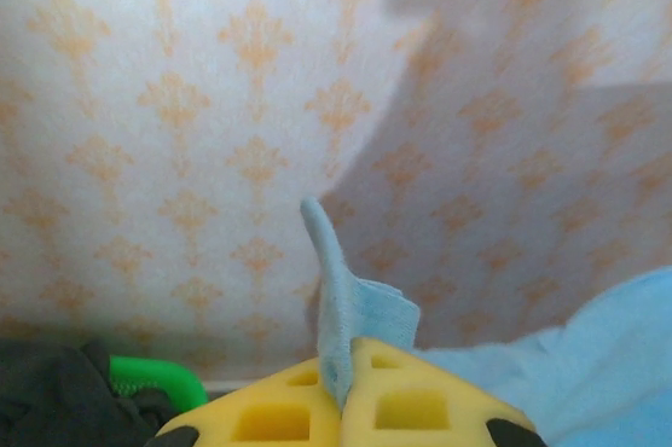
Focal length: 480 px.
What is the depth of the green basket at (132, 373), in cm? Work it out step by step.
Physical span ≈ 11.4 cm
Opposite edges: (110, 369), (205, 394)
Span in the image = √((205 - 110)² + (394 - 369)²) = 98 px
Depth = focal length × physical span / span in the image = 480 × 11.4 / 98 = 55.8 cm
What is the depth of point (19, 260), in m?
0.49
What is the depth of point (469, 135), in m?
0.46
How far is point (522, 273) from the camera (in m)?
0.59
